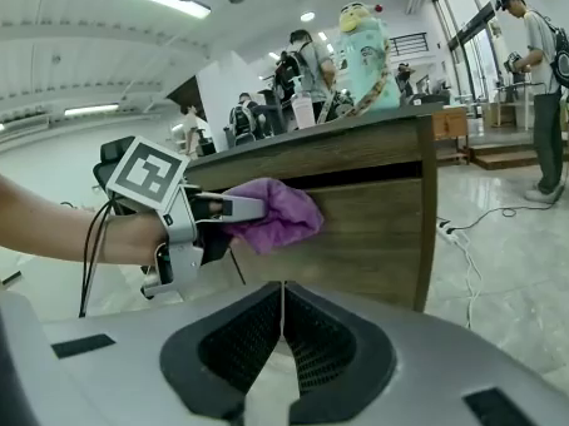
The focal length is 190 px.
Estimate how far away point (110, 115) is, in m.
3.587
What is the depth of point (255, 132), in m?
2.551
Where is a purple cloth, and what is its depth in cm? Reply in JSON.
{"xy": [293, 218], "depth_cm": 27.0}
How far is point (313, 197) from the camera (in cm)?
28.1
